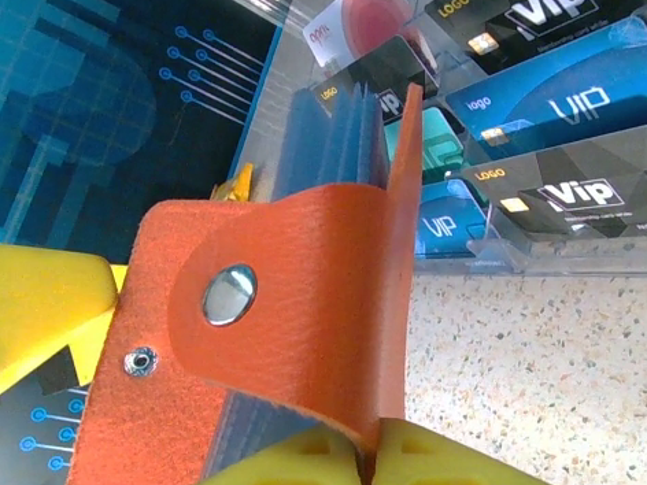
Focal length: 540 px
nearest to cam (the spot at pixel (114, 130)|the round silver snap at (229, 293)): the round silver snap at (229, 293)
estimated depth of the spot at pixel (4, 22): 73.8 cm
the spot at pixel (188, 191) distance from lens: 83.2 cm
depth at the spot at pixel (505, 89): 19.7 cm
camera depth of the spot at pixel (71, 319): 13.6 cm
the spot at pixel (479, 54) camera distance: 21.6 cm
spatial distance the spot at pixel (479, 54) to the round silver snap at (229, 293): 17.6 cm
